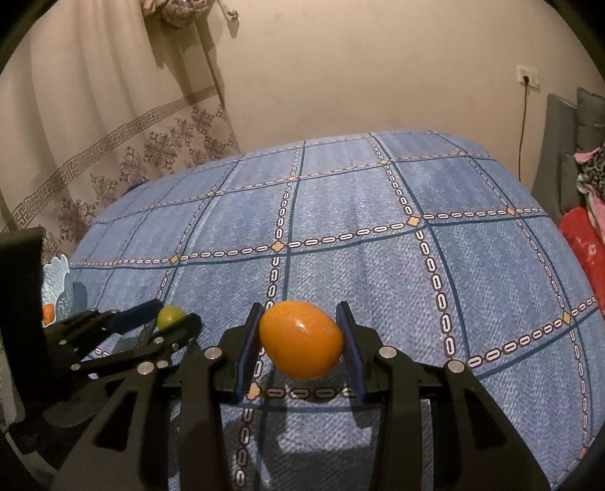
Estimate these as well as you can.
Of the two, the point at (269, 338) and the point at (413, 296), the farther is the point at (413, 296).
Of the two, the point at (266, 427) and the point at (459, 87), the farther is the point at (459, 87).
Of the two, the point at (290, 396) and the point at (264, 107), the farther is the point at (264, 107).
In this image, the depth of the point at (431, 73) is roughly 65.4 cm.
